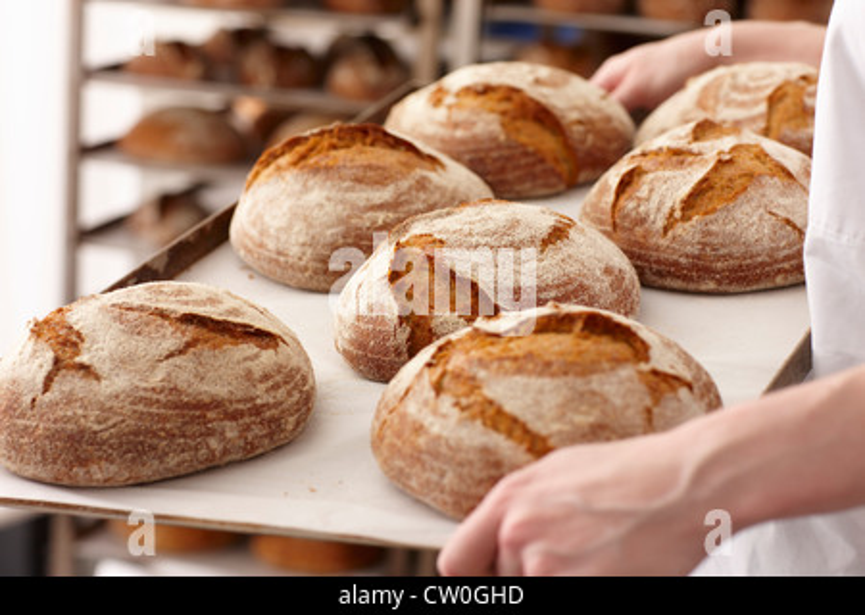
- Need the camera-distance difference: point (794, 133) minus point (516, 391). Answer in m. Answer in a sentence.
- The camera's distance to point (794, 133) is greater than its distance to point (516, 391) by 0.53 metres.
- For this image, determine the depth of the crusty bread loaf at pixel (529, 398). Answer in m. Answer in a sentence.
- The distance between the lens and the crusty bread loaf at pixel (529, 398) is 1.25 metres.
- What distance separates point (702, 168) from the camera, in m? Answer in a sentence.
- Relative to the camera, point (702, 168) sits at a depth of 1.62 metres.
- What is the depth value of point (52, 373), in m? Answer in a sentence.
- From the viewpoint of this photo, point (52, 373) is 1.31 metres away.
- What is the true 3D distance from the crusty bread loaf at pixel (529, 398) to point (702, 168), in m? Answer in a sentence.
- The crusty bread loaf at pixel (529, 398) and point (702, 168) sit about 0.46 metres from each other.
